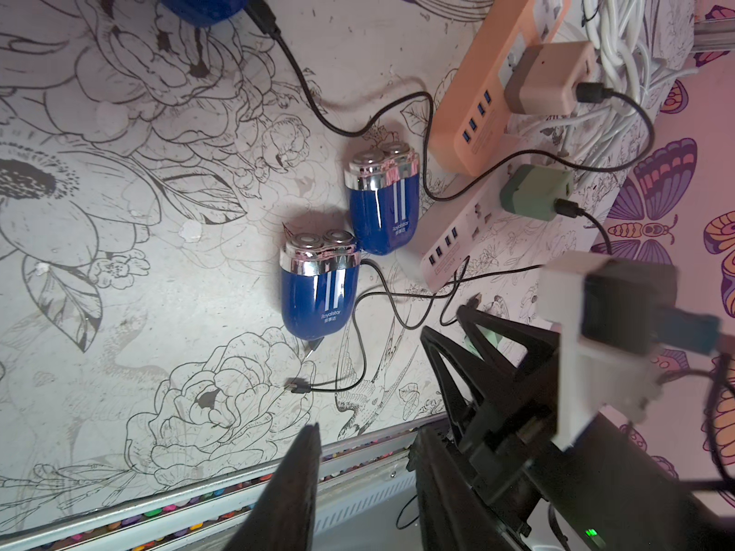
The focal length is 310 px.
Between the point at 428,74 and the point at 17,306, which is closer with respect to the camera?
the point at 17,306

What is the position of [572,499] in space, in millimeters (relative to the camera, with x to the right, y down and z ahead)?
(110, 113, 167)

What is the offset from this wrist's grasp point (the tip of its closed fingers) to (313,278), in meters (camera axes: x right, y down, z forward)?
(-0.035, -0.047, 0.099)

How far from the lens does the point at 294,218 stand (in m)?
0.21

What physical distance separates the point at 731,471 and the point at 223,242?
0.80 meters

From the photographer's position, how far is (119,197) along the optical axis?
0.15 metres

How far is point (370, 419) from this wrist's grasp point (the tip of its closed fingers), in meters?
0.28

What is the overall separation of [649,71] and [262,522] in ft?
1.92

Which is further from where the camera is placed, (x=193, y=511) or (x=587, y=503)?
(x=193, y=511)

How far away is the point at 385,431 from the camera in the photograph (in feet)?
1.27

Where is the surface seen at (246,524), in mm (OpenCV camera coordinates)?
(-24, 46, 62)

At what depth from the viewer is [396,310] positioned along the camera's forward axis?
31.3 cm

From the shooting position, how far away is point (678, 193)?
1.903 ft

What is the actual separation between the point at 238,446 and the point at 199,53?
255 mm

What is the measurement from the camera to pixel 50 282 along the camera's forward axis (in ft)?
0.48

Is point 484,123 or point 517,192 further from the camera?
point 517,192

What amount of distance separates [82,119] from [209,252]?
0.252 feet

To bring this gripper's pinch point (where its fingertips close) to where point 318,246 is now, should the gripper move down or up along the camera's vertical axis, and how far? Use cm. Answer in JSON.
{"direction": "up", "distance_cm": 6.6}

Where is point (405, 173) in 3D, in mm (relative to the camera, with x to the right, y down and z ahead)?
(25, -65, 208)

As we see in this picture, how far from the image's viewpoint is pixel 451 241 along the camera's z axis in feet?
0.90

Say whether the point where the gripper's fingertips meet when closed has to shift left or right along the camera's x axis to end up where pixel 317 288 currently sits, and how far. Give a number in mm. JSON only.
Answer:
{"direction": "left", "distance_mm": 33}

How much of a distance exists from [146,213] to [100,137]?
0.115ft

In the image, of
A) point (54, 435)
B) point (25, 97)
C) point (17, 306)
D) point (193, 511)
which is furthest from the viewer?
point (193, 511)

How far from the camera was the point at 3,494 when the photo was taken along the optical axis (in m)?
0.17

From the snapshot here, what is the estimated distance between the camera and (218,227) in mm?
181

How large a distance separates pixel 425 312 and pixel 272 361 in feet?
0.57

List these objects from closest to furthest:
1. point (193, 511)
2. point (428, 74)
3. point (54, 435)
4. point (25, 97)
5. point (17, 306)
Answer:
point (25, 97) < point (17, 306) < point (54, 435) < point (428, 74) < point (193, 511)
